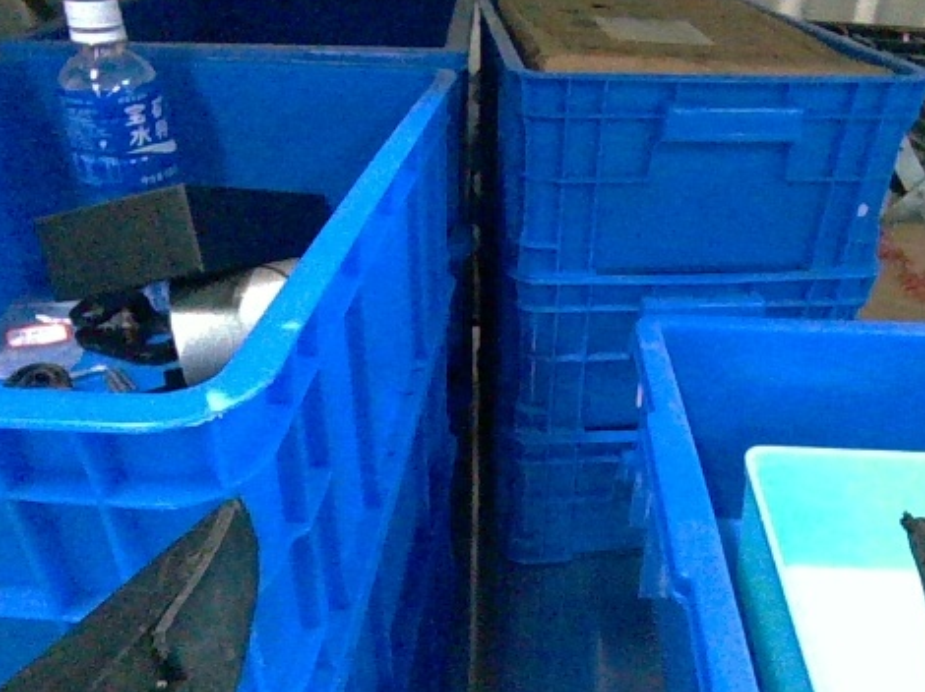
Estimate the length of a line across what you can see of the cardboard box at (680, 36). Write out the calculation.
Actual span ≈ 28.6 cm
Edge pixels: (508, 26), (826, 45)
Apparent span = sqrt((826 - 508)^2 + (45 - 26)^2) = 319 px
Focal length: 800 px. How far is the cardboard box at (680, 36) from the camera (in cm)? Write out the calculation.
Distance = focal length * actual span / apparent span = 800 * 28.6 / 319 = 71.7 cm
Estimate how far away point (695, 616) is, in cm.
31.5
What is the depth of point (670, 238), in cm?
63.3
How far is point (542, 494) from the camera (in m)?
0.75
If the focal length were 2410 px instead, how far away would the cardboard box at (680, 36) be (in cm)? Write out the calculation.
Distance = focal length * actual span / apparent span = 2410 * 28.6 / 319 = 216.1 cm
